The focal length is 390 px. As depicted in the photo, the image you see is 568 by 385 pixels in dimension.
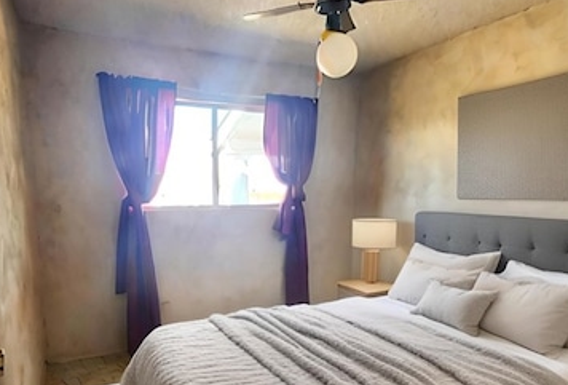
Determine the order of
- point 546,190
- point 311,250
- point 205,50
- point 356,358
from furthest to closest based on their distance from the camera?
point 311,250, point 205,50, point 546,190, point 356,358

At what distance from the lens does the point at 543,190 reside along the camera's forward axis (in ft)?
8.74

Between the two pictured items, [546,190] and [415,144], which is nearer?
[546,190]

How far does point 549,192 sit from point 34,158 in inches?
141

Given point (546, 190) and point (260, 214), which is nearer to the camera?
point (546, 190)

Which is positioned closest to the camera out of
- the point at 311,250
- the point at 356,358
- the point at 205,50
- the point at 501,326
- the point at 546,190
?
the point at 356,358

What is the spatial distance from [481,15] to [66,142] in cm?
314

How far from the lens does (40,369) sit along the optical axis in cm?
249

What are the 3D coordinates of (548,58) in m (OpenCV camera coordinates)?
(1.65, -0.84, 2.65)

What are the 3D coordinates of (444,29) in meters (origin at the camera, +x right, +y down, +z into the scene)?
(1.16, -1.19, 3.04)

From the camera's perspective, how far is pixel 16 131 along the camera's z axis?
232 centimetres

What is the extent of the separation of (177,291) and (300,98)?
2.12 metres

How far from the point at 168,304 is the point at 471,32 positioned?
324 cm

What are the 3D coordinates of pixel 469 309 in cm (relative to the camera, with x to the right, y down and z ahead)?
(103, 66, 229)

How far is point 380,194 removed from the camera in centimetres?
392

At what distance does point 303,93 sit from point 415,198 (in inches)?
56.7

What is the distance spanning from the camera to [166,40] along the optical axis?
3137mm

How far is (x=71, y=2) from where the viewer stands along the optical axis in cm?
245

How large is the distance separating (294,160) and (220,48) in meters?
1.20

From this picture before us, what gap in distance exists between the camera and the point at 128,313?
121 inches

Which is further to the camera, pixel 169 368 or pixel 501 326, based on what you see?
pixel 501 326

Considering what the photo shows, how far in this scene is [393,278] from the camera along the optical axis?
377 cm

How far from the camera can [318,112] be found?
3962mm
